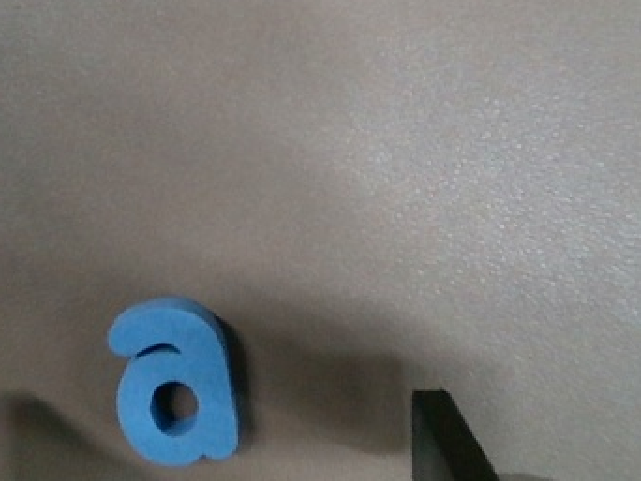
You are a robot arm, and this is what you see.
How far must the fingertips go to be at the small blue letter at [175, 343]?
2.4 centimeters

